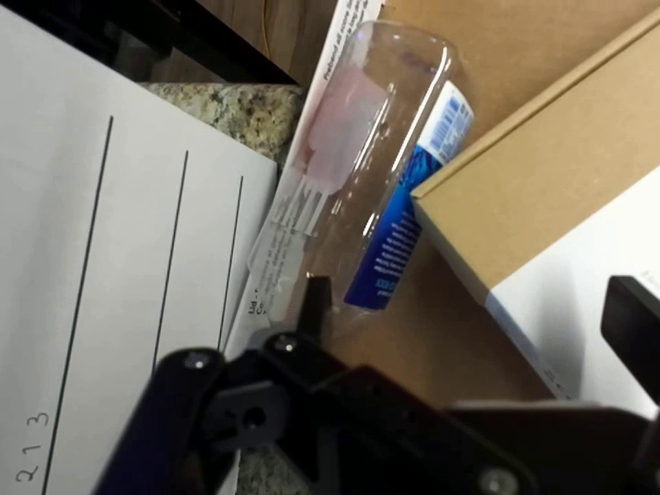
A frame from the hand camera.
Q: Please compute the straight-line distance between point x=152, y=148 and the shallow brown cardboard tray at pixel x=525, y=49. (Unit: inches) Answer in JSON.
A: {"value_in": 7.5}
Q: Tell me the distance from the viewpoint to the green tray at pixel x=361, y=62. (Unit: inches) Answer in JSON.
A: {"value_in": null}
